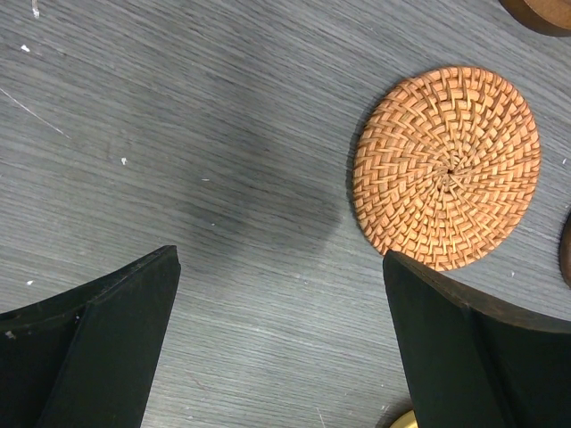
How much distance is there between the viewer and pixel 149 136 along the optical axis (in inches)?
6.09

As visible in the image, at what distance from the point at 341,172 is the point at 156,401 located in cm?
15.8

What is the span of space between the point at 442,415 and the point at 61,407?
3.69 inches

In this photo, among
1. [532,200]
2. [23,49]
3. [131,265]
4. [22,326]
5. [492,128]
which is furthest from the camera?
[532,200]

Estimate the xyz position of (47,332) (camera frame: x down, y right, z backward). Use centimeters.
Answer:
(2.2, -4.6, -6.6)

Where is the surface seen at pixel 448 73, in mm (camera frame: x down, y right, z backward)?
(-68, 78, -166)

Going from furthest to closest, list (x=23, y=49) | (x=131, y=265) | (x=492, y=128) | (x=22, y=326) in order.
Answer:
(x=492, y=128) > (x=23, y=49) > (x=131, y=265) > (x=22, y=326)

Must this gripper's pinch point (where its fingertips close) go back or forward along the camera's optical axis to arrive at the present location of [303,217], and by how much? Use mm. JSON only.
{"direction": "forward", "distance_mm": 27}

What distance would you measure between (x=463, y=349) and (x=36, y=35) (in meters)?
0.185

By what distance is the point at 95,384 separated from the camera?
83mm

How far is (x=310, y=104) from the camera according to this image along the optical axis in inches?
6.44

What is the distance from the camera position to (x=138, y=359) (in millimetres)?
108

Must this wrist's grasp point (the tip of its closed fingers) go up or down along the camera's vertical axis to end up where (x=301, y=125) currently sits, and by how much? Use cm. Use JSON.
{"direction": "up", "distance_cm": 5.9}

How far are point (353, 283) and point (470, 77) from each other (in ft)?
0.393

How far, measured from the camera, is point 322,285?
189mm

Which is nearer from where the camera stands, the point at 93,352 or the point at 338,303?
the point at 93,352

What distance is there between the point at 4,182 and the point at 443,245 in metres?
0.213

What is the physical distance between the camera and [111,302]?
90mm

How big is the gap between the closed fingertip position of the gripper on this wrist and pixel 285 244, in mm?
30

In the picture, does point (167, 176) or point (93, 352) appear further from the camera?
point (167, 176)

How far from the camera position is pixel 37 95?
0.143 metres

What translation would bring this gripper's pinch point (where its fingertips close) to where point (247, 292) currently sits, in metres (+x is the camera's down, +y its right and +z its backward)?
(0.023, -0.018, -0.032)

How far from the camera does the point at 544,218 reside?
0.204 m

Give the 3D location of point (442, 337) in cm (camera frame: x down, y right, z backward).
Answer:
(3.3, 4.3, -9.4)

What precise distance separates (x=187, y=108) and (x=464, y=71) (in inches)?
5.21

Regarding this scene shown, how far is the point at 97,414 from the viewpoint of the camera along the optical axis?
0.086 m
